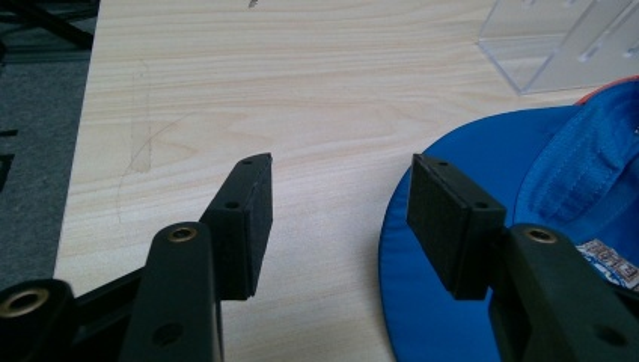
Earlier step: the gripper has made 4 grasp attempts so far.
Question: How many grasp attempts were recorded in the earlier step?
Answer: The earlier step recorded 4 grasp attempts.

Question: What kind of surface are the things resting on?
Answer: A light wood-grain tabletop

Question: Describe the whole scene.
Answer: Two black gripper fingers reach in from the bottom of the view over a light wood-grain table. A blue cap lies on the right, partly behind one finger, and a clear plastic stand is at the top right. Grey floor shows past the table's left edge.

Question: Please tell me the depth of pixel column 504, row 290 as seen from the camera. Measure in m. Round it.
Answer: 0.07

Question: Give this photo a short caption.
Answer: Gripper above a blue cap

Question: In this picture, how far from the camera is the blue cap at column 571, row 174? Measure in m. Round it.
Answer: 0.15

